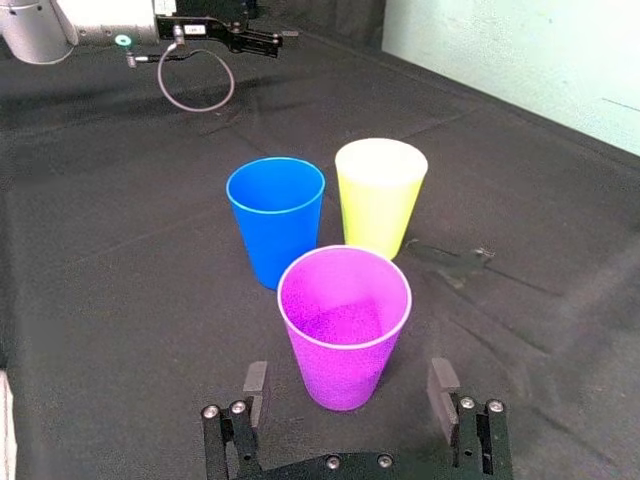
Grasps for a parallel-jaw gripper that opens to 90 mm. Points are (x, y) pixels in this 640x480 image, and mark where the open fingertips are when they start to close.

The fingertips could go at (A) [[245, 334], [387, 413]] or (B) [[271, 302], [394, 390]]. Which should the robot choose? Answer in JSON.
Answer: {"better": "B", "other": "slips"}

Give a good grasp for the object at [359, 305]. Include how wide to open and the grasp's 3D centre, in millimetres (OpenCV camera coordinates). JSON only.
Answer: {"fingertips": [[261, 320], [423, 332]], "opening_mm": 85, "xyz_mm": [9, 42, 208]}

